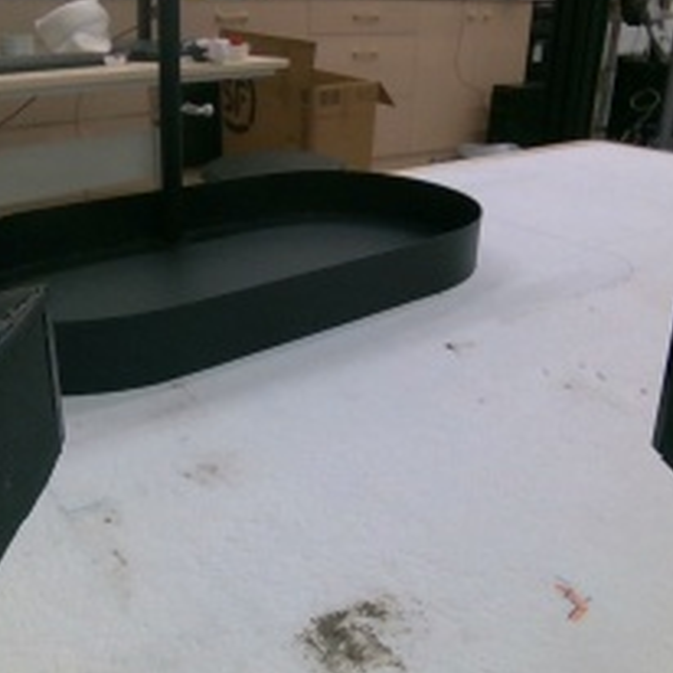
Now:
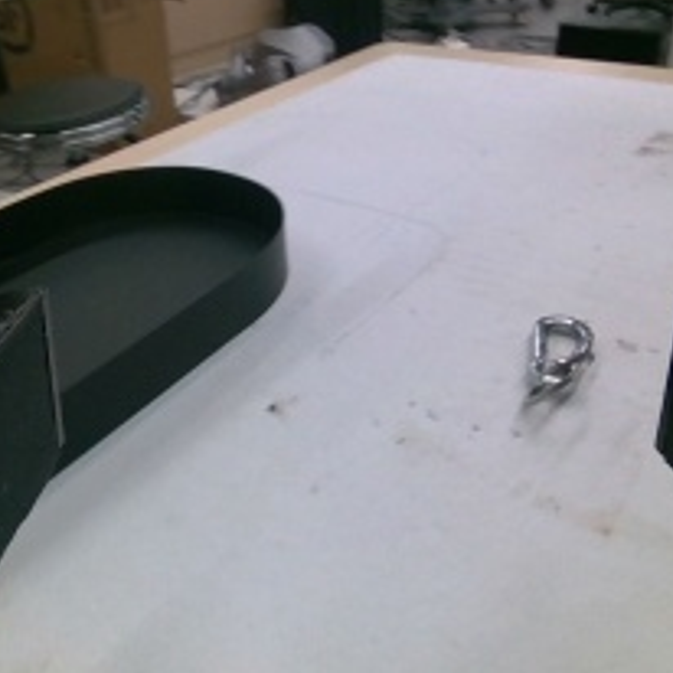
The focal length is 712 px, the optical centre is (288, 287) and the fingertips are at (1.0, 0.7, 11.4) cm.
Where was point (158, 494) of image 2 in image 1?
[340, 379]
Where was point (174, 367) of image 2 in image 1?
[367, 302]
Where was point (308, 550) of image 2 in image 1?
[470, 435]
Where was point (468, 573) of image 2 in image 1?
[621, 478]
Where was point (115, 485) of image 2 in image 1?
[304, 367]
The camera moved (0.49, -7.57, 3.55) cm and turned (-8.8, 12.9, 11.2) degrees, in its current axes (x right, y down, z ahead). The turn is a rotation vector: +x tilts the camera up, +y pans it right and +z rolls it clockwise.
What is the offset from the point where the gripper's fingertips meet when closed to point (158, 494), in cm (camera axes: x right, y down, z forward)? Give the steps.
Same point in image 1: (340, 379)
Lens distortion: small
With the camera's turn undone = (340, 379) rotated by (8.8, -12.9, -11.2) degrees = (186, 274)
Shift in y = 274 - 494 = -220 px
Pixels from centre = 274 - 287 = -13 px
Depth = (focal length × move down - pixels from centre × move ahead) / shift = (712 × (-7.57) - (-13) × 3.55) / (-220) = (-5389.84 - (-46.15)) / (-220) = -5343.69 / (-220) = 24.3 cm
Right of the camera = (x - centre x) × depth / focal length = (158 - 288) × 24.3 / 712 = -4.4 cm
Down from the camera = (y - centre y) × depth / focal length = (494 - 287) × 24.3 / 712 = 7.1 cm
From the fingertips = (right, down, depth) - fingertips = (-4.4, 7.1, 24.3) - (1.0, 0.7, 11.4) = (-5.4, 6.4, 12.9) cm
Between the fingers? no
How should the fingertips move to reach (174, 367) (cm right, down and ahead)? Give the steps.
Same point in image 1: (367, 302)
Lens distortion: small
With the camera's turn undone = (367, 302) rotated by (8.8, -12.9, -11.2) degrees = (197, 192)
Shift in y = 192 - 367 = -175 px
Pixels from centre = 192 - 287 = -95 px
Depth = (focal length × move down - pixels from centre × move ahead) / shift = (712 × (-7.57) - (-95) × 3.55) / (-175) = (-5389.84 - (-337.25)) / (-175) = -5052.59 / (-175) = 28.9 cm
Right of the camera = (x - centre x) × depth / focal length = (174 - 288) × 28.9 / 712 = -4.6 cm
Down from the camera = (y - centre y) × depth / focal length = (367 - 287) × 28.9 / 712 = 3.2 cm
From the fingertips = (right, down, depth) - fingertips = (-4.6, 3.2, 28.9) - (1.0, 0.7, 11.4) = (-5.6, 2.5, 17.5) cm
Between the fingers? no
